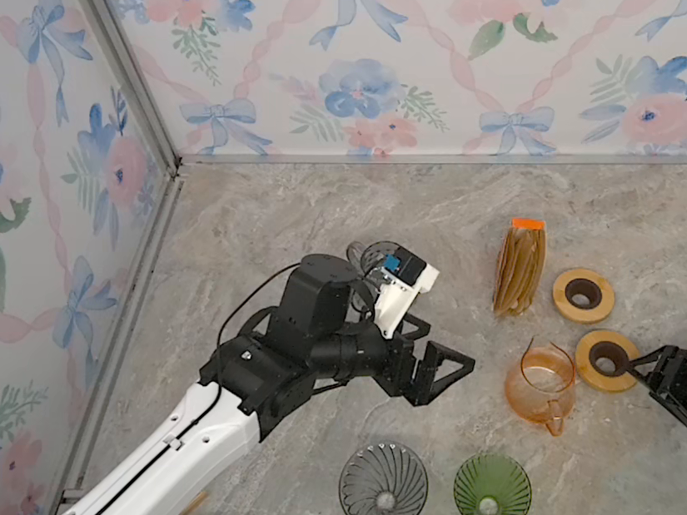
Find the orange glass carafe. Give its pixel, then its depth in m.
(535, 393), 0.952 m
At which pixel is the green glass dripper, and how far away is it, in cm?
(491, 493), 82.7 cm
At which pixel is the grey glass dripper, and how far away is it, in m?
(385, 487), 0.823 m
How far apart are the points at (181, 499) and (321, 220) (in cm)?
70.7
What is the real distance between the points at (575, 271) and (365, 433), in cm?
44.2
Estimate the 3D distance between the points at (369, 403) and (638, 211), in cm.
61.9
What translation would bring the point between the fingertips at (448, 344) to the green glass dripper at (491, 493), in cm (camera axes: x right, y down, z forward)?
6.0, 21.6, 9.0
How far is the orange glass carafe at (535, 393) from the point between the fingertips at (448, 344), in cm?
28.1
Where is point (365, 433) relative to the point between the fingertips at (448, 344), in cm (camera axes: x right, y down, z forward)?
-11.4, 15.8, 15.5
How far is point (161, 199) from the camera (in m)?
1.240
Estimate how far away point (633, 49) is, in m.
1.100
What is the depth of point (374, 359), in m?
0.650
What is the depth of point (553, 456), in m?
0.875
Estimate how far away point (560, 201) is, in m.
1.185
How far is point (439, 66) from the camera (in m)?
1.122
